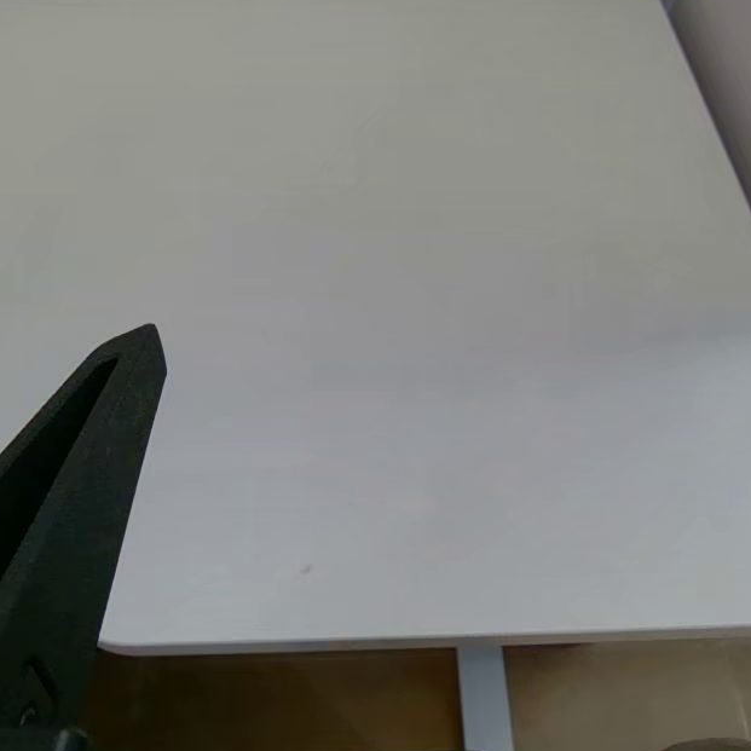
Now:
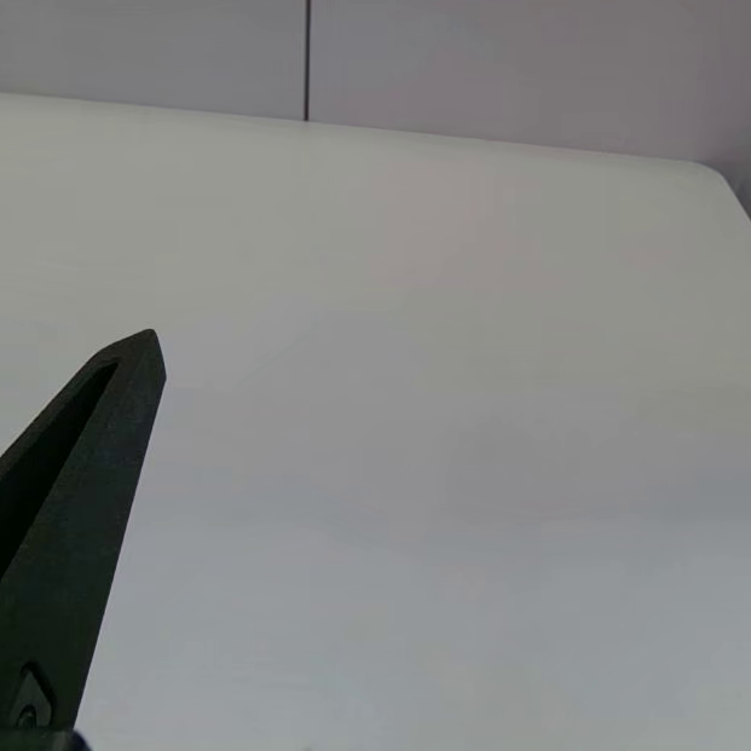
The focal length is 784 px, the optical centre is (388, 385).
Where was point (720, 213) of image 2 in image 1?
[648, 39]
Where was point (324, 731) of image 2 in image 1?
[317, 553]
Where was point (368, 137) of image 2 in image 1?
out of view
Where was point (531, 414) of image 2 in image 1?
[466, 277]
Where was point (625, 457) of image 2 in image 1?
[546, 309]
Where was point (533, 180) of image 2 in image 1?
[469, 21]
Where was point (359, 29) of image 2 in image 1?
out of view
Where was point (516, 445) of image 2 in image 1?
[454, 308]
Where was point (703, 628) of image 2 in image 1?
[599, 448]
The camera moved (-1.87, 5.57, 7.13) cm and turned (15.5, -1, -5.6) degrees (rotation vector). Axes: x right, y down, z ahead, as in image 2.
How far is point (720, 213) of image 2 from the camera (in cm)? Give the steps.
In image 1: (648, 39)
Lens distortion: small
Corrected for the turn = (648, 39) rotated by (-15.5, 1, 5.6) degrees = (665, 294)
Parallax in y = 294 - 213 = 81 px
Pixels from centre = 294 - 385 = -91 px
Depth = (focal length · move down - pixels from centre · move ahead) / parallax = (784 · 5.57 - (-91) · 7.13) / 81 = (4366.88 - (-648.83)) / 81 = 5015.71 / 81 = 61.9 cm
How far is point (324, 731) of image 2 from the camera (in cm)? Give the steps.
In image 1: (317, 553)
Lens distortion: small
Corrected for the turn = (317, 553) rotated by (-15.5, 1, 5.6) degrees = (296, 786)
Parallax in y = 786 - 731 = 55 px
Pixels from centre = 786 - 385 = 401 px
Depth = (focal length · move down - pixels from centre · move ahead) / parallax = (784 · 5.57 - 401 · 7.13) / 55 = (4366.88 - 2859.13) / 55 = 1507.75 / 55 = 27.4 cm
